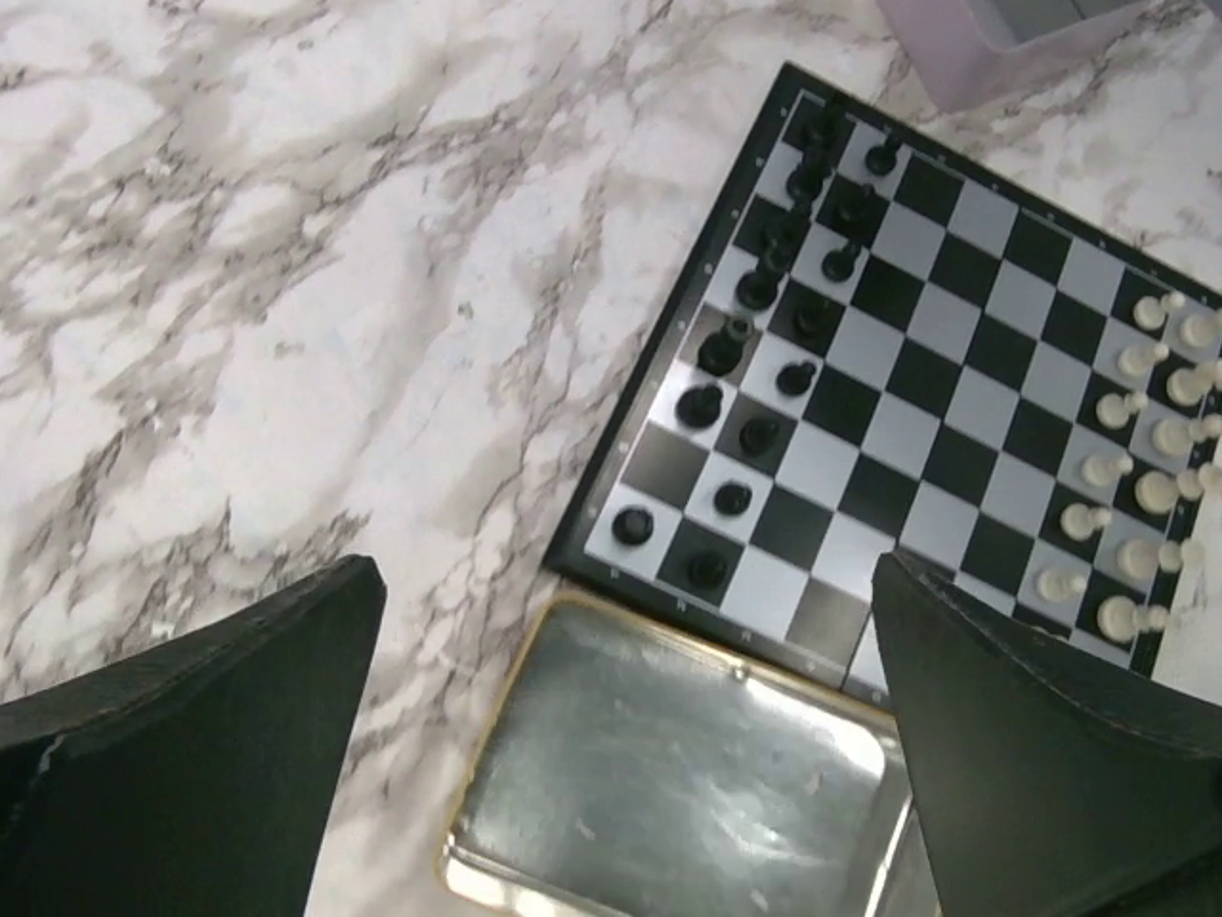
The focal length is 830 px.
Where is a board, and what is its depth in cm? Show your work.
Location: (963, 342)
Edges: (662, 313), (1132, 540)
Apparent size = √((1132 − 662)² + (540 − 313)²) = 522 px
Real size ≈ 25.3 cm
Depth = focal length × real size ÷ apparent size = 830 × 25.3 ÷ 522 = 40.2 cm
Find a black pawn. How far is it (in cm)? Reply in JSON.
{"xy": [839, 258], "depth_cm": 39.5}
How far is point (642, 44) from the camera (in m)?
0.423
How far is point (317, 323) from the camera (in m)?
0.369
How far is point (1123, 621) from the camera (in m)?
0.385
